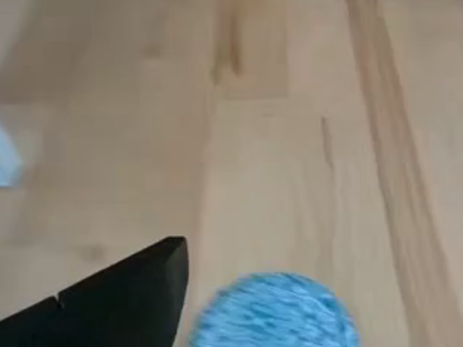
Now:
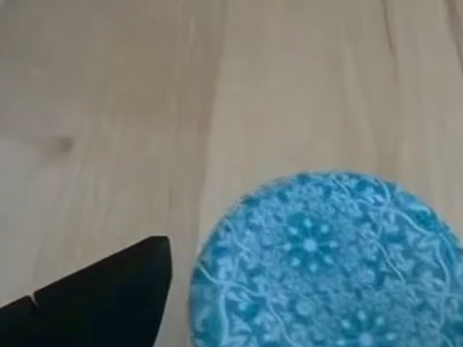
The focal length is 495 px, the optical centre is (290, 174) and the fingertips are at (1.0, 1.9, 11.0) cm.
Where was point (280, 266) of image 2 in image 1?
[240, 335]
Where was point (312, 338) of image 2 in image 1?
out of view
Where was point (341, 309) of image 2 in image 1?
out of view
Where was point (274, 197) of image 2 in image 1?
[239, 291]
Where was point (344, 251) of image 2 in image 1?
[279, 325]
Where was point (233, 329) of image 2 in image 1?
out of view
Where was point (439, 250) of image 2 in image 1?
[336, 323]
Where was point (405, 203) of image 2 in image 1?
[319, 293]
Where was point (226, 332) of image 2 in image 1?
out of view
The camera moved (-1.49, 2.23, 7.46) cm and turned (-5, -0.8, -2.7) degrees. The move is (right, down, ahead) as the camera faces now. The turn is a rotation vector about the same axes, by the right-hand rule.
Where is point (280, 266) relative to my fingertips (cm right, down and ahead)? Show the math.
Match in image 1: (240, 335)
Lens distortion: small
Without the rotation = (240, 335) rotated by (5, 0.8, 2.7) degrees = (242, 286)
Disparity in x = 242 - 280 = -38 px
Pixels from centre = 242 - 290 = -48 px
Depth = (focal length · move right - pixels from centre · move ahead) / disparity = (495 · (-1.49) - (-48) · 7.46) / (-38) = (-737.55 - (-358.08)) / (-38) = -379.47 / (-38) = 10.0 cm
Right of the camera = (x - centre x) · depth / focal length = (280 - 290) · 10.0 / 495 = -0.2 cm
Down from the camera = (y - centre y) · depth / focal length = (266 - 174) · 10.0 / 495 = 1.9 cm
From the fingertips = (right, down, depth) - fingertips = (-0.2, 1.9, 10.0) - (1.0, 1.9, 11.0) = (-1.2, 0.0, -1.0) cm
Between the fingers? yes
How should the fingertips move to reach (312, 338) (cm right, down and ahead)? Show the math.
Match in image 1: out of view, so can't triangulate
Estimated depth ≈ 9.4 cm
Right of the camera = (x - centre x) · depth / focal length = (312 - 290) · 9.4 / 495 = 0.4 cm
Down from the camera = (y - centre y) · depth / focal length = (338 - 174) · 9.4 / 495 = 3.1 cm
From the fingertips = (right, down, depth) - fingertips = (0.4, 3.1, 9.4) - (1.0, 1.9, 11.0) = (-0.6, 1.2, -1.6) cm
Between the fingers? yes
